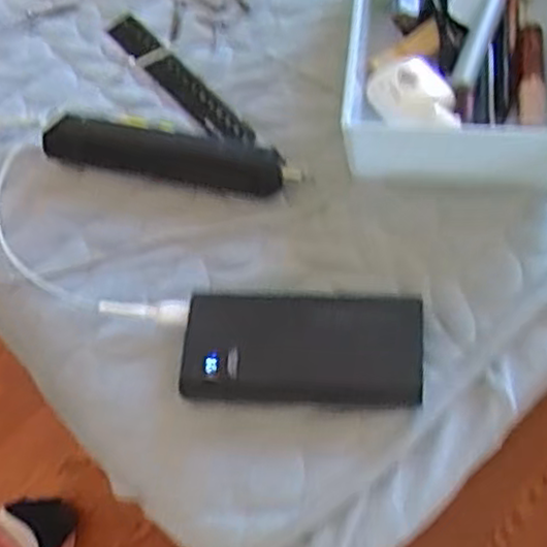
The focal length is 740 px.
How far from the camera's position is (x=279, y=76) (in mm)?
541

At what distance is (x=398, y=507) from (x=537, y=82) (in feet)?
0.959

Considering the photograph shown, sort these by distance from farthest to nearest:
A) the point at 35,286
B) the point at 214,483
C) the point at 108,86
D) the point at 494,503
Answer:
1. the point at 494,503
2. the point at 108,86
3. the point at 35,286
4. the point at 214,483

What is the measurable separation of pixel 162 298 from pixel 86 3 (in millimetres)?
269

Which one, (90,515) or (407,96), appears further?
(90,515)

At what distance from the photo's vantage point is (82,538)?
2.879 feet

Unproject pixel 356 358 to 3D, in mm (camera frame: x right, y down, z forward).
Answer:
(49, 50, 431)

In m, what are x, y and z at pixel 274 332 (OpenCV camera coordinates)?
(0.001, 0.035, 0.439)

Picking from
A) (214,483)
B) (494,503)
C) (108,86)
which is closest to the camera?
(214,483)

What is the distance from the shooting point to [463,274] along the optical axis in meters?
0.461

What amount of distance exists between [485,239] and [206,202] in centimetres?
18.7

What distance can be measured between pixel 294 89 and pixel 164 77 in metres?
0.095

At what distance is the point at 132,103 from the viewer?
1.811 feet

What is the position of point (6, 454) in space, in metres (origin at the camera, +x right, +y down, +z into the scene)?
(-0.316, 0.216, 0.921)

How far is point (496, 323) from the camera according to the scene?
0.446 metres

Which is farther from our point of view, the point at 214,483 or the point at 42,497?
the point at 42,497

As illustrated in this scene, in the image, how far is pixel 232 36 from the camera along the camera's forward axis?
1.826 feet

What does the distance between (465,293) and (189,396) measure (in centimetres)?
18.1

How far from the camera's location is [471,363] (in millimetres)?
441

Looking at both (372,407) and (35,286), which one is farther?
(35,286)

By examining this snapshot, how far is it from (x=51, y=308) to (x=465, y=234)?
269 millimetres

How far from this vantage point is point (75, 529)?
33.92 inches

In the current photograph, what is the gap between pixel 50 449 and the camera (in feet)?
3.007
